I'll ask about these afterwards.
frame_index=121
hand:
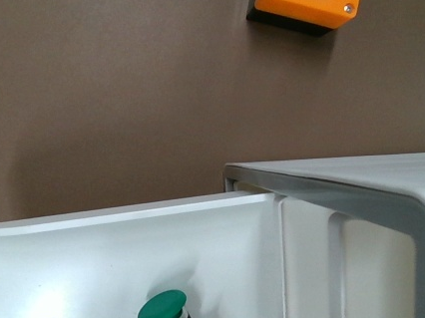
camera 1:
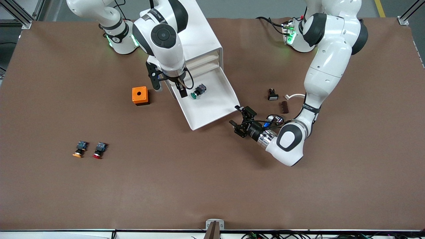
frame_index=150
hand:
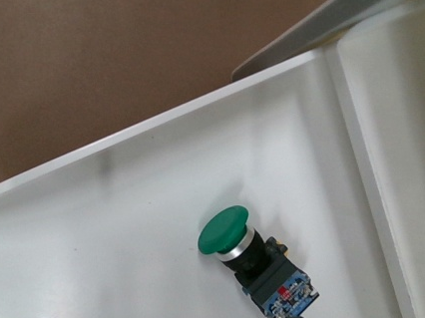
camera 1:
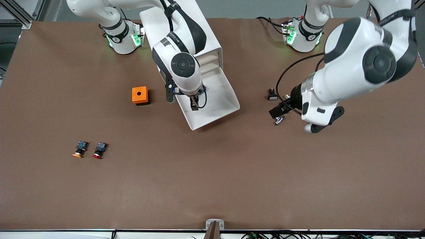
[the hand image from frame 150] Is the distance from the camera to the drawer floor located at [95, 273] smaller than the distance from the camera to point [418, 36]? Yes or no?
No.
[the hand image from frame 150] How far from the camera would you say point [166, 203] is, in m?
Roughly 0.248m.
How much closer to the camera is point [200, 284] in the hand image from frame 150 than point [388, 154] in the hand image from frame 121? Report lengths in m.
0.142m.
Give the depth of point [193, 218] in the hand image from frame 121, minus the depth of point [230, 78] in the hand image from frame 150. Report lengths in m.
-0.049m.
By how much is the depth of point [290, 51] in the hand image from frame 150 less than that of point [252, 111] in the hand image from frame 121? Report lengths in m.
0.153m.
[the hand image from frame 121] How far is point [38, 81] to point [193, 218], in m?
Roughly 0.190m.
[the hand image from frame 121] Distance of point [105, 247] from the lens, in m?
Roughly 0.281m.
